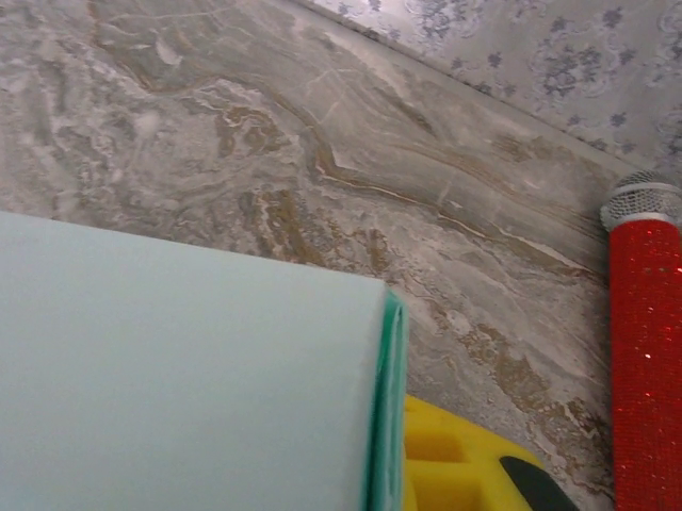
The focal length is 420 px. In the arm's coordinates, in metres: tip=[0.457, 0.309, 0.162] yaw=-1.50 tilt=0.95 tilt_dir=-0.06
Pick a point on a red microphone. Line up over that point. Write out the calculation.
Red microphone: at (643, 210)
Going straight down, the gripper lands at: (347, 413)
Gap right in the image ≈ 0.219 m
Gap up in the image ≈ 0.141 m
Image right, in the arm's axes = (cos(yaw), sin(yaw)) = (cos(-1.50), sin(-1.50)) = (0.071, -0.997)
Image up, in the arm's axes = (-sin(yaw), cos(yaw)) = (0.997, 0.071)
Move = gap right · image right + gap up · image up = 0.219 · (0.071, -0.997) + 0.141 · (0.997, 0.071) = (0.156, -0.208) m
New position = tip + move = (0.457, 0.309) + (0.156, -0.208) = (0.613, 0.101) m
Distance to move = √(0.156² + (-0.208)²) = 0.260 m
Already lined up (within 0.02 m)? 0.260 ≥ 0.02, so no
